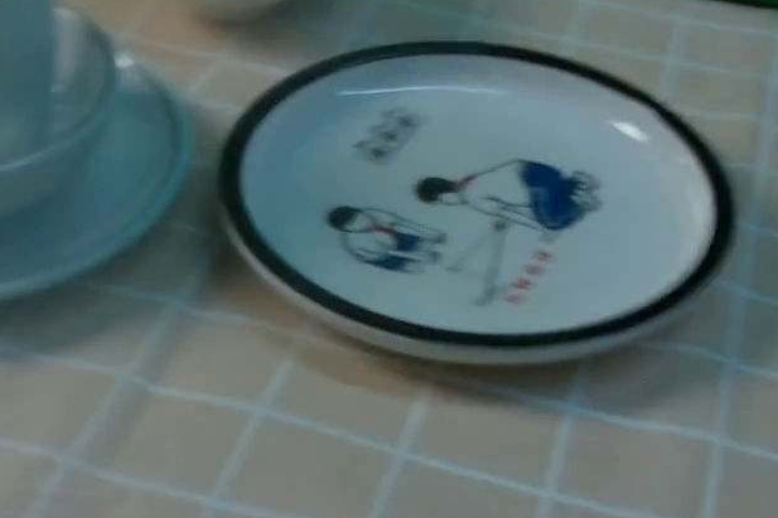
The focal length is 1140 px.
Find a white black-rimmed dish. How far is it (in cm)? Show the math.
Position in the image: (479, 211)
Edge pixels: (223, 203), (731, 203)
Apparent span = 731 − 223 = 508 px
True span ≈ 19.0 cm
Distance from the camera = focal length × true span ÷ apparent span = 1140 × 19.0 ÷ 508 = 42.6 cm
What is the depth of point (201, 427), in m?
0.367
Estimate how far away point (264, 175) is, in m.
0.441
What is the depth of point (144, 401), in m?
0.374
